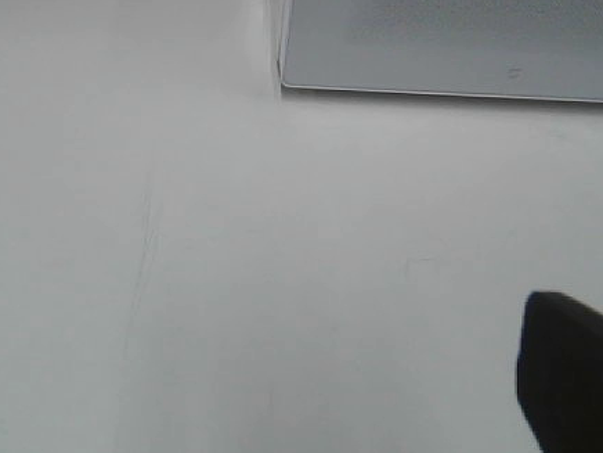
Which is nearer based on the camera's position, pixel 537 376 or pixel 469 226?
pixel 537 376

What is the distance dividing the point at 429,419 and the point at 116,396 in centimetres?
17.4

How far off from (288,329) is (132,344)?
93 mm

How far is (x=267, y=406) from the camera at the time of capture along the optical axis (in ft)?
1.270

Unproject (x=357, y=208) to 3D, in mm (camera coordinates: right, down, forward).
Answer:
(39, -13, 482)

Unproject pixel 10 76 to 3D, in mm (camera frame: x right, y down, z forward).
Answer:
(-236, -121, 534)

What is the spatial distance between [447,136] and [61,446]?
0.349 metres

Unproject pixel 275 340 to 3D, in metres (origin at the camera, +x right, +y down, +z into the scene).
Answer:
(-0.016, 0.068, 0.412)

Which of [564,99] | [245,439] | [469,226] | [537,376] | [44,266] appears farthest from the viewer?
[564,99]

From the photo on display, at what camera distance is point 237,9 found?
61.8 cm

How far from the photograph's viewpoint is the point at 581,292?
456mm

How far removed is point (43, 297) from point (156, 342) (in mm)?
78

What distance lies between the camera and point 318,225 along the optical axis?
18.48 inches

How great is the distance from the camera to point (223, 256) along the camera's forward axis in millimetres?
446

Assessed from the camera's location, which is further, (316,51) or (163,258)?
(316,51)

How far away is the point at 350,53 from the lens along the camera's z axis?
50.7cm

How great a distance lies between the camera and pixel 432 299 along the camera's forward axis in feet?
1.448

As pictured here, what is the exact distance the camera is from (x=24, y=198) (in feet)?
1.506

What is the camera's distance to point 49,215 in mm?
453

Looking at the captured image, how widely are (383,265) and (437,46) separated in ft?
0.572

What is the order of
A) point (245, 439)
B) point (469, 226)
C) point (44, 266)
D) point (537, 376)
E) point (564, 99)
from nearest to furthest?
1. point (537, 376)
2. point (245, 439)
3. point (44, 266)
4. point (469, 226)
5. point (564, 99)

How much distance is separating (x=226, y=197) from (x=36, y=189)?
0.435ft

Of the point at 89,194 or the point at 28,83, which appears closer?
the point at 89,194
